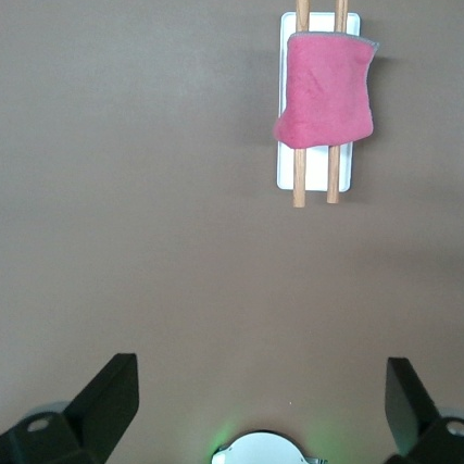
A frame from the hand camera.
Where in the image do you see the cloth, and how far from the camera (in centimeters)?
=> (x=325, y=90), 47.1 cm
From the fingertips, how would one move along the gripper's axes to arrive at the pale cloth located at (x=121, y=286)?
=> not visible
